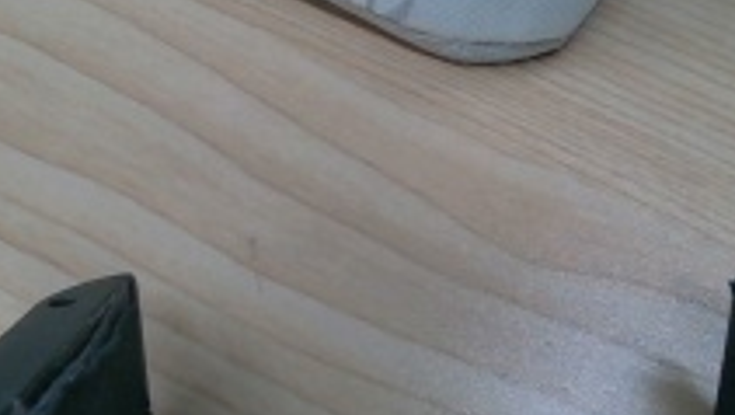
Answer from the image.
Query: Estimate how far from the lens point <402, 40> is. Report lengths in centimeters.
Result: about 14.0 cm
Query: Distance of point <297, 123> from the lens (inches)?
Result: about 5.1 in
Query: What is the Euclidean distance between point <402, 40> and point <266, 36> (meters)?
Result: about 0.025 m
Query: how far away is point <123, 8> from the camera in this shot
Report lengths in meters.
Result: about 0.144 m
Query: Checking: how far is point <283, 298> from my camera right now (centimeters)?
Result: about 11.2 cm
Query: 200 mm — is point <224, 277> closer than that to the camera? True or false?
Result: true
